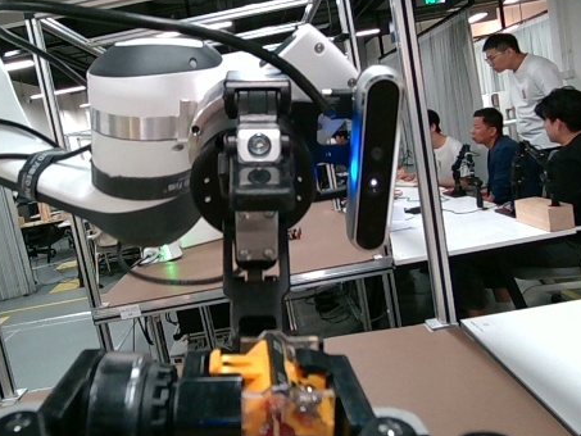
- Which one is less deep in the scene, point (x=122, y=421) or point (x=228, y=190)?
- point (x=122, y=421)
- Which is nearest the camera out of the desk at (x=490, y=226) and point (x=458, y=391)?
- point (x=458, y=391)
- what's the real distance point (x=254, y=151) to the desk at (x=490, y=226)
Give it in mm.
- 2199 mm
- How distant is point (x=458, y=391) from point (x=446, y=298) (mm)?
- 322 mm
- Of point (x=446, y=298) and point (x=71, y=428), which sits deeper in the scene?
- point (x=446, y=298)
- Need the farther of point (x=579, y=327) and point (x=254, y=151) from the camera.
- point (x=579, y=327)
